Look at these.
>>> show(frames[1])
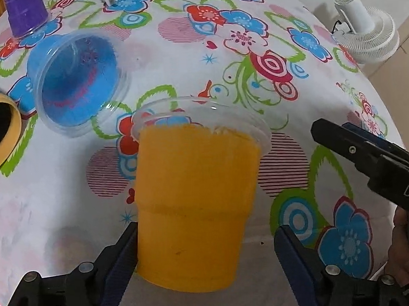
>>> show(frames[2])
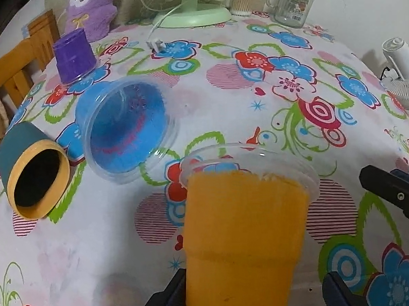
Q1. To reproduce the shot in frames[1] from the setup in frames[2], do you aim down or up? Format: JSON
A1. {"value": "down"}

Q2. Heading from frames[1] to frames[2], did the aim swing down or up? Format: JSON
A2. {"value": "up"}

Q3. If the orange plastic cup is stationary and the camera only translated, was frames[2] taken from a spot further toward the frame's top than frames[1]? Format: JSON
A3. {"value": "yes"}

